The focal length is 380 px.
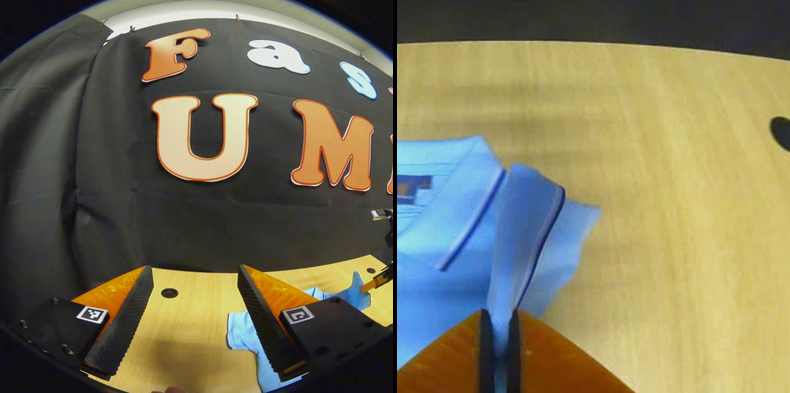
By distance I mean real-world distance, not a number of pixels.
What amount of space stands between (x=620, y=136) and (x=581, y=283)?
16.2cm

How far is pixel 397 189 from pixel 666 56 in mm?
349

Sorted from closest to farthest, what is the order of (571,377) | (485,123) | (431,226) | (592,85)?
(571,377)
(431,226)
(485,123)
(592,85)

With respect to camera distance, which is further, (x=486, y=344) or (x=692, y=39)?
(x=692, y=39)

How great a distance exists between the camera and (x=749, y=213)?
345 mm

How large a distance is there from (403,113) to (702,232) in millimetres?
309

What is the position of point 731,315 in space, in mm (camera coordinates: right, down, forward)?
(123, 116, 294)

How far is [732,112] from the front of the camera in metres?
0.405

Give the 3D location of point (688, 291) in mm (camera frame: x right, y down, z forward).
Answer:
(82, 89, 298)

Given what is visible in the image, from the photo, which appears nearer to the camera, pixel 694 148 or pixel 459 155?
pixel 459 155

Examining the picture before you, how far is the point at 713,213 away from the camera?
0.337 metres

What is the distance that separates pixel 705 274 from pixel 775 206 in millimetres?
118

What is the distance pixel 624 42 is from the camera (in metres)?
0.422

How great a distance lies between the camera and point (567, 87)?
37.3 centimetres

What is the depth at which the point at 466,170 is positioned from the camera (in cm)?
29.8

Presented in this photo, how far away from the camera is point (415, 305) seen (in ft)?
0.787

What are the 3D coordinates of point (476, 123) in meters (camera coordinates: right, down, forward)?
(-0.108, -0.078, 0.331)

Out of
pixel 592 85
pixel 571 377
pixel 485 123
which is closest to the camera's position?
pixel 571 377

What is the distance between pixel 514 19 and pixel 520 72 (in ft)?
0.226

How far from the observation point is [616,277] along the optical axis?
291 mm

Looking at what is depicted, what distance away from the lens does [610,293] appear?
0.283 metres

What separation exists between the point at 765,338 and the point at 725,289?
69 millimetres

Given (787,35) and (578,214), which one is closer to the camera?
(578,214)
